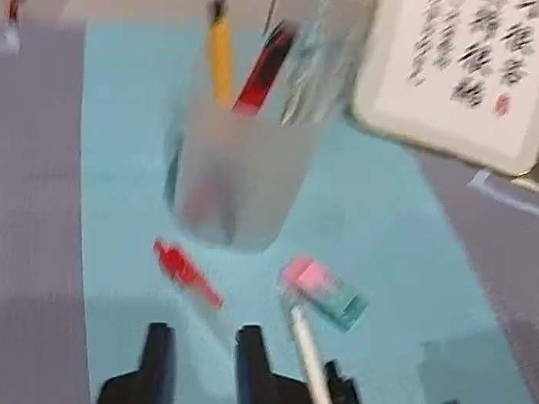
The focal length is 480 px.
<question>In a top-to-bottom list of what's in the photo, would the red pen at (171, 260) be placed after the yellow pen at (219, 25)? Return JSON.</question>
<answer>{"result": "yes"}</answer>
<question>The arm must reach the red-black pen at (257, 85), starting from the red pen at (171, 260); which direction across the image is that, right or left? Return JSON.</question>
<answer>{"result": "right"}</answer>
<question>If you guide a person facing the camera toward the red pen at (171, 260) by clock directions, with 12 straight ahead, is it closer to 9 o'clock or 3 o'clock? Return JSON.</question>
<answer>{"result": "3 o'clock"}</answer>
